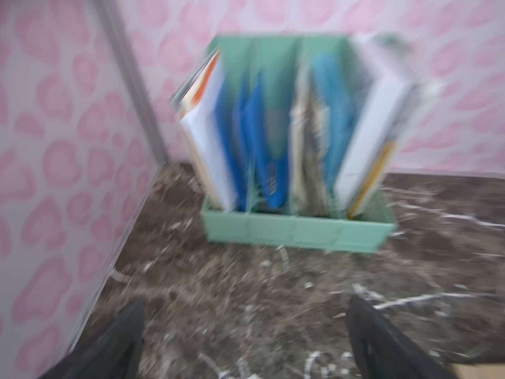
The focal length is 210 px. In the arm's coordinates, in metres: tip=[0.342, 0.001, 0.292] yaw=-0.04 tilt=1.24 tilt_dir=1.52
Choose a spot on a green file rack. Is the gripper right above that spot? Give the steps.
Green file rack: at (297, 229)
Where the gripper would land: (241, 376)
Offset right in the picture ≈ 0.097 m
Offset up in the picture ≈ 0.185 m
Picture right, in the arm's axes = (cos(yaw), sin(yaw)) = (cos(-0.04), sin(-0.04)) = (0.999, -0.040)
Picture up, in the arm's axes = (-sin(yaw), cos(yaw)) = (0.040, 0.999)
Move = offset right * picture right + offset up * picture up = 0.097 * (0.999, -0.040) + 0.185 * (0.040, 0.999) = (0.104, 0.181) m
Target = tip + move = (0.342, 0.001) + (0.104, 0.181) = (0.446, 0.182) m
Distance to move = sqrt(0.104^2 + 0.181^2) = 0.209 m
Lined up (within 0.02 m)? 0.209 >= 0.02, so no
